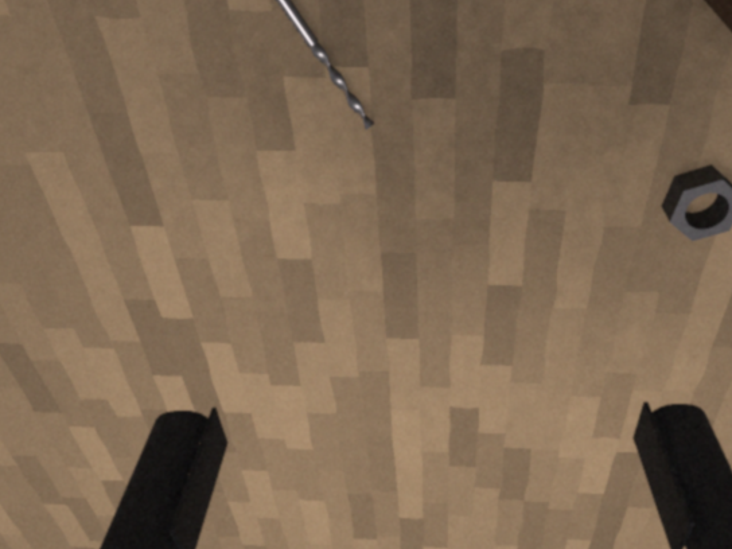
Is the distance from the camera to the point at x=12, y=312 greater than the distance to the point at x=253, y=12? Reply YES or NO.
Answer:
YES.
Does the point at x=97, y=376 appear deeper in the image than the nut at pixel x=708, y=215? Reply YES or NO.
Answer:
YES.
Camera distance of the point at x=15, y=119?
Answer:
~20.0 cm.
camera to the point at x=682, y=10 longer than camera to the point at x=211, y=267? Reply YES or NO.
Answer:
NO.
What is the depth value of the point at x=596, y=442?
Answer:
~26.1 cm.
